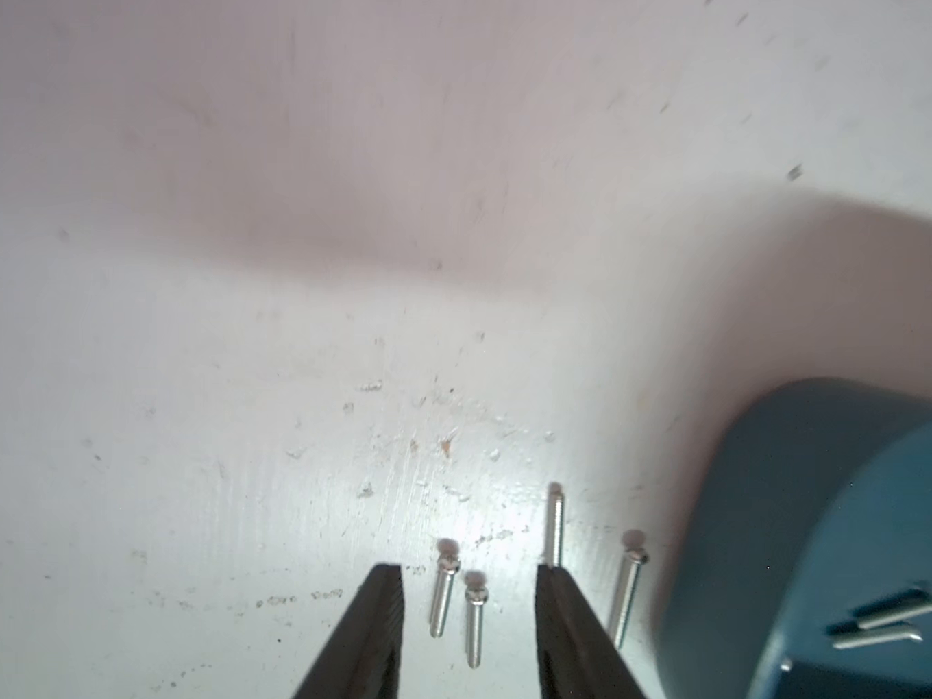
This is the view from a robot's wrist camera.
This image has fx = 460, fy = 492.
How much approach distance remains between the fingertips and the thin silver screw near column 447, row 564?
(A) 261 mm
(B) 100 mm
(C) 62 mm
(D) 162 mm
(C)
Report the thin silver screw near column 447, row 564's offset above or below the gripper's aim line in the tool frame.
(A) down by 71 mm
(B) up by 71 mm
(A)
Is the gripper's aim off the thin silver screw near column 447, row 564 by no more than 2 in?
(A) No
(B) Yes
(A)
